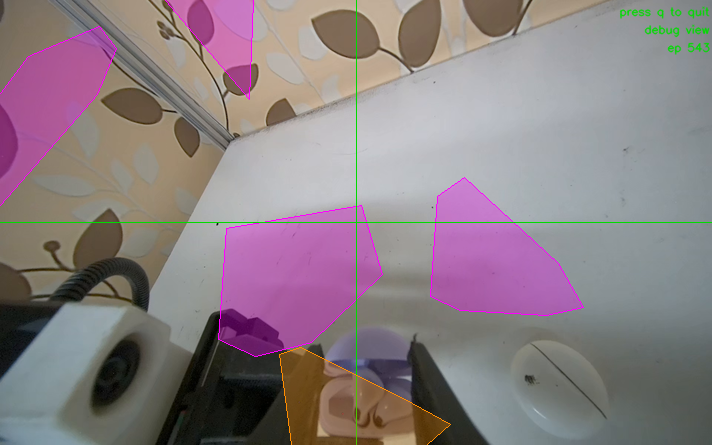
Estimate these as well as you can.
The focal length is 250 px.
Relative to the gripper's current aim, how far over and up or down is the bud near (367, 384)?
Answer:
Right by 0 cm, down by 2 cm
